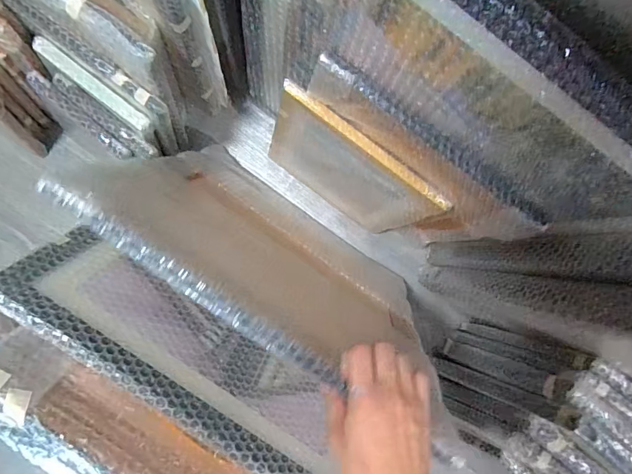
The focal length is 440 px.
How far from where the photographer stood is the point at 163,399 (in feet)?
1.428

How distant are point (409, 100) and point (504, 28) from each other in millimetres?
181

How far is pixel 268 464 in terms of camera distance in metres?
0.449

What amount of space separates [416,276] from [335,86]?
1.691 ft

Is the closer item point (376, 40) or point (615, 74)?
point (615, 74)

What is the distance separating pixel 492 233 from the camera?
1.855ft

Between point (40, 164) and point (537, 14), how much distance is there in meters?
0.914

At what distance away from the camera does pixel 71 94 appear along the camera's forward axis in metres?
0.658

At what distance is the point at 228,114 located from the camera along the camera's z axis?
34.55 inches

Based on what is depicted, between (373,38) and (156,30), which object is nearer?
(373,38)

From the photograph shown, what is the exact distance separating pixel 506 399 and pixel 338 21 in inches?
22.98

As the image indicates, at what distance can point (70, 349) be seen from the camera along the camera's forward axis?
0.424m

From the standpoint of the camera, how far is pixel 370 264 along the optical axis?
0.867 m

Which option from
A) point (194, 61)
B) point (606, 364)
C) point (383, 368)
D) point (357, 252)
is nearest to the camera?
point (383, 368)

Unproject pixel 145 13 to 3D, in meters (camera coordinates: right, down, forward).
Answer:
(-0.222, -0.291, 0.570)

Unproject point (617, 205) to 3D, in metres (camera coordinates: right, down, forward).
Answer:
(0.276, -0.029, 0.400)

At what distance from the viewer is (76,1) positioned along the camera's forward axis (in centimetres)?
50.5

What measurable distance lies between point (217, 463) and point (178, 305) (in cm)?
18.9

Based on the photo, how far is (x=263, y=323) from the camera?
0.402 meters

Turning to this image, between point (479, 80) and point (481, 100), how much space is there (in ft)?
0.090

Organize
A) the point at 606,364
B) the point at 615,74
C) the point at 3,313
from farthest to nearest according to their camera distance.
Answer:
1. the point at 606,364
2. the point at 3,313
3. the point at 615,74

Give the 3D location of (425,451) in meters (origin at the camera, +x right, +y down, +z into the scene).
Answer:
(0.090, 0.177, 0.360)
